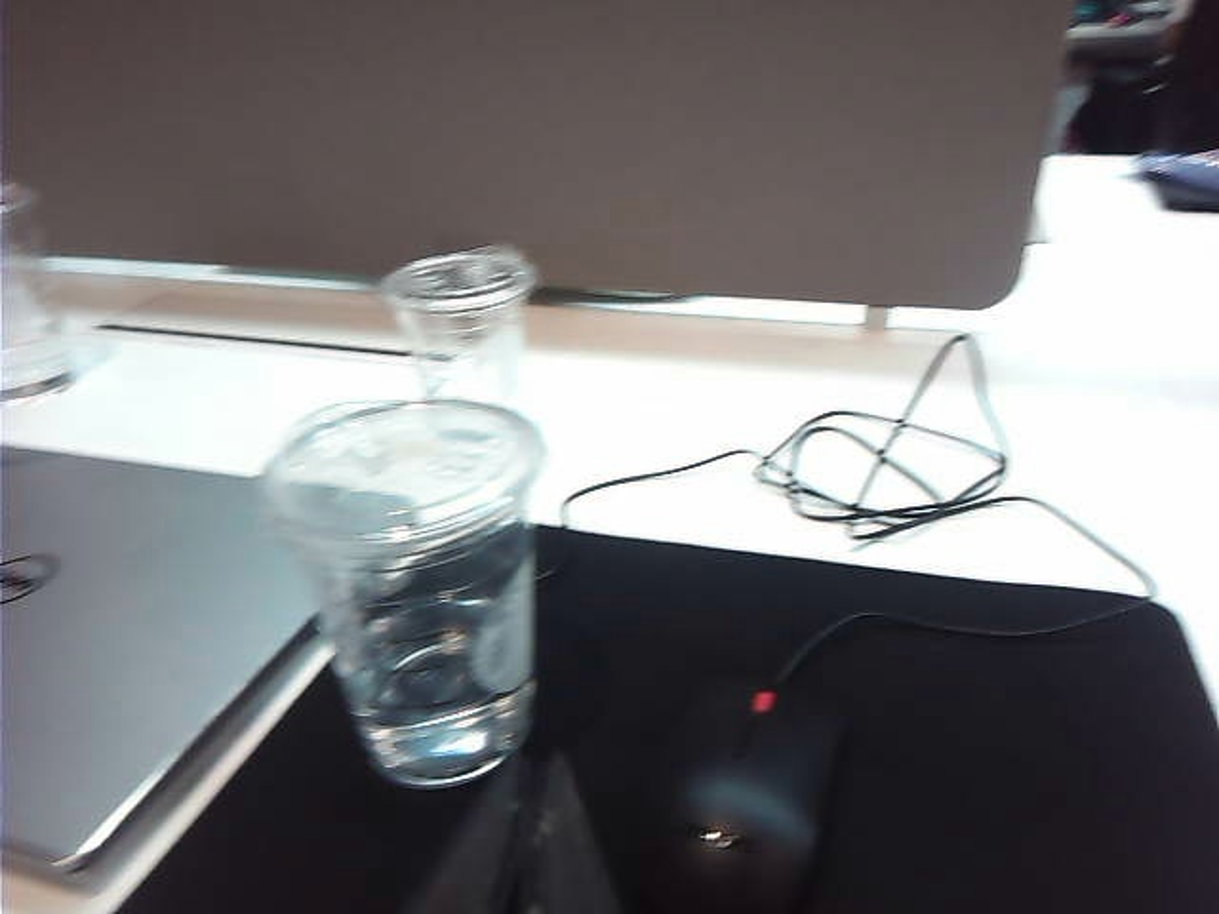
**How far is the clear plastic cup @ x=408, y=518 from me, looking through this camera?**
258 millimeters

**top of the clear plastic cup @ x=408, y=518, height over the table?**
129 millimeters

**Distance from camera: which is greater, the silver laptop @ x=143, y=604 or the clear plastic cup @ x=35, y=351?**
The clear plastic cup

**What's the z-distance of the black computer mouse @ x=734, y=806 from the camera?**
274 millimeters

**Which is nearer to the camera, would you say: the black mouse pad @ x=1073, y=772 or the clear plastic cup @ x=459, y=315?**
The black mouse pad

